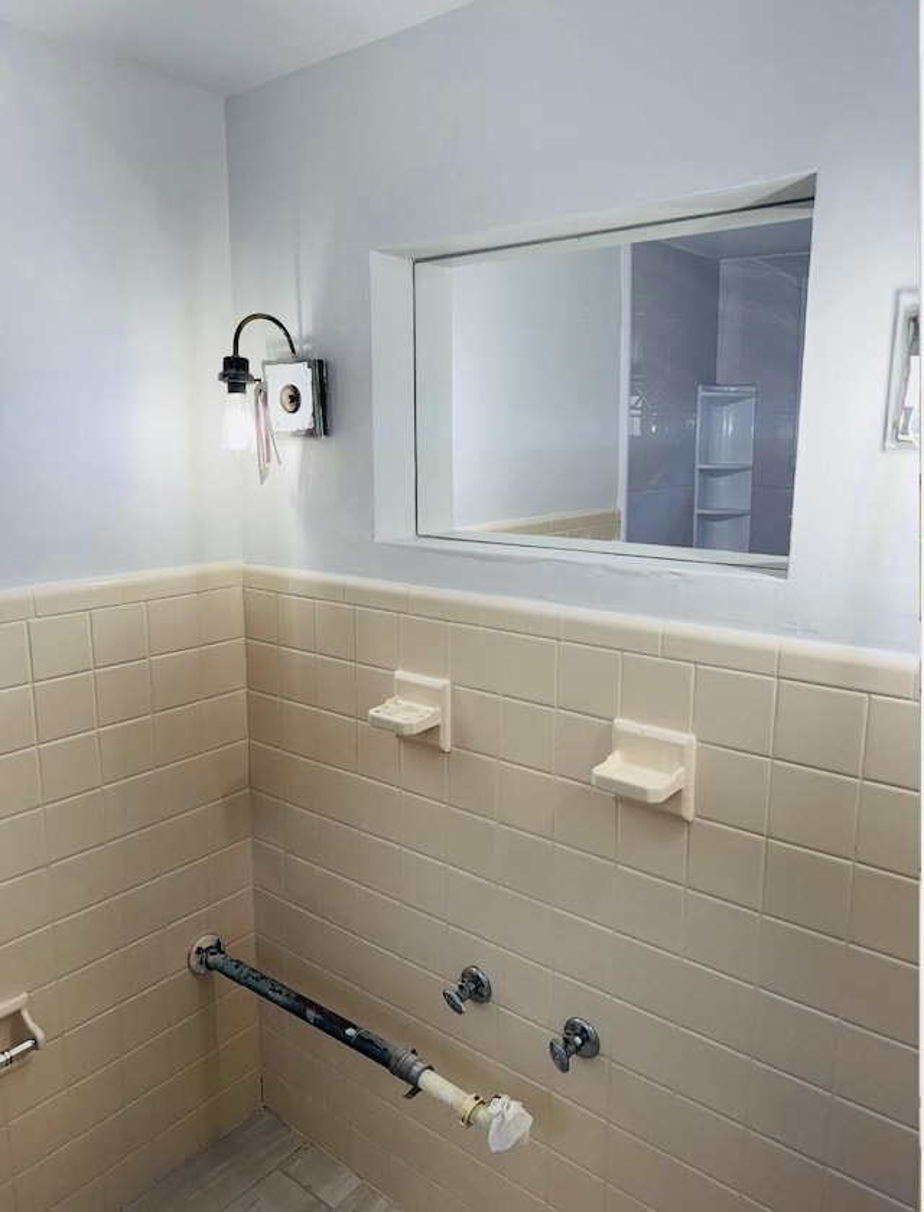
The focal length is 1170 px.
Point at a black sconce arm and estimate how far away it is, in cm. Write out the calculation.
Position in the image: (240, 364)
Edges: (227, 385), (273, 316)
Apparent size = sqrt((273 - 227)^2 + (385 - 316)^2) = 83 px
Real size: about 14.0 cm
Distance from the camera = focal length * real size / apparent size = 1170 * 14.0 / 83 = 197.3 cm
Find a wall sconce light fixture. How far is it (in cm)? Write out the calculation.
Position in the image: (272, 397)
Edges: (262, 479), (282, 322)
Apparent size = sqrt((282 - 262)^2 + (479 - 322)^2) = 158 px
Real size: about 27.9 cm
Distance from the camera = focal length * real size / apparent size = 1170 * 27.9 / 158 = 206.6 cm
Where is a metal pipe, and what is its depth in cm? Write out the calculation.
Position in the image: (373, 1048)
Edges: (194, 944), (529, 1137)
Apparent size = sqrt((529 - 194)^2 + (1137 - 944)^2) = 387 px
Real size: about 64.4 cm
Distance from the camera = focal length * real size / apparent size = 1170 * 64.4 / 387 = 194.7 cm
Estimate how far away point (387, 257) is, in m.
1.978
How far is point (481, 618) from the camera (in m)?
1.901
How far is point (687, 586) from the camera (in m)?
1.692
